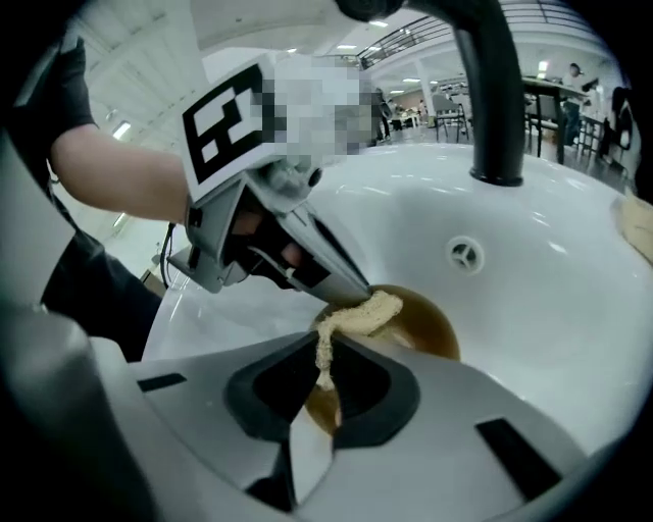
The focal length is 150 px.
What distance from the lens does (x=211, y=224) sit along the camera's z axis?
91mm

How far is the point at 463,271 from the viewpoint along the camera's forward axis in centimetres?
8.4

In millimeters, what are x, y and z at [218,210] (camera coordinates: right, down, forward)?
(-72, -30, 87)

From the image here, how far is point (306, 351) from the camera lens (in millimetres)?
70

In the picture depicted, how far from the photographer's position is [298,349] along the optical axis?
0.065 metres

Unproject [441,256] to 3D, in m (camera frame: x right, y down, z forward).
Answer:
(0.084, 0.001, 0.099)

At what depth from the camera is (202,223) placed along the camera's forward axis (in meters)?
0.090

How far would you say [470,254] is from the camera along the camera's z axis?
0.260 feet

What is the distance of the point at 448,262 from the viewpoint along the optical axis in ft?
0.309

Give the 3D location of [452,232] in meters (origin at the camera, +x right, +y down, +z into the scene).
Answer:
(0.085, -0.015, 0.087)

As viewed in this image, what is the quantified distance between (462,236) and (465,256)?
0.014 m

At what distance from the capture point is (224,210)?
87mm

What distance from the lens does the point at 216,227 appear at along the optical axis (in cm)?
9.2
